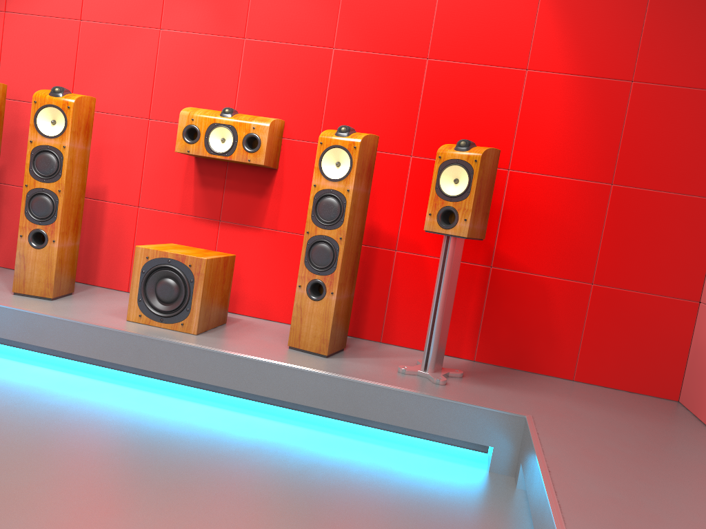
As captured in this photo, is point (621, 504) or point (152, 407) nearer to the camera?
point (621, 504)

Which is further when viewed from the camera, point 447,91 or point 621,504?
point 447,91

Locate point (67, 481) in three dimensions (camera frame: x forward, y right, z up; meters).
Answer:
(1.84, -0.86, -0.65)

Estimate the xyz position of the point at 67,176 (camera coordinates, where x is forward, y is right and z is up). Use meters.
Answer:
(3.00, -1.40, 0.43)

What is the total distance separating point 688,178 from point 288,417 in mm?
2192

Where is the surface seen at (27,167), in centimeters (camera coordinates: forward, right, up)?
(298, -159, 48)

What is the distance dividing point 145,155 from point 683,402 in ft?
10.2

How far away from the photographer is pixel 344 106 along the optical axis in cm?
323

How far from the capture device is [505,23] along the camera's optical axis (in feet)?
9.99

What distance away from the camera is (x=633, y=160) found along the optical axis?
297 cm

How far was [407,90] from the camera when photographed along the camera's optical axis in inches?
124

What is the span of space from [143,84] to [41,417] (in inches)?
77.7

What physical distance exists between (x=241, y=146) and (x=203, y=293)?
806 mm

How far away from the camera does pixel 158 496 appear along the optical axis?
1835mm

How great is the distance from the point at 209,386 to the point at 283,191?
44.0 inches

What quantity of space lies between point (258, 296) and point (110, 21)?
177cm

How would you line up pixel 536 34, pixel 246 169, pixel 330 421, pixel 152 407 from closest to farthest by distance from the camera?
pixel 152 407 → pixel 330 421 → pixel 536 34 → pixel 246 169

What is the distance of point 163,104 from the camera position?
3428mm

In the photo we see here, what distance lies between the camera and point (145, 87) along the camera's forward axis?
3444 millimetres

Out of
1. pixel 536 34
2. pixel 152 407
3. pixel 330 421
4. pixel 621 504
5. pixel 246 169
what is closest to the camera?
pixel 621 504

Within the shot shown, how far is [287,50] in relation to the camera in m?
3.27

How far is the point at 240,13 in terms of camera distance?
10.9ft

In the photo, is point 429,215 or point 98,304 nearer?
point 429,215
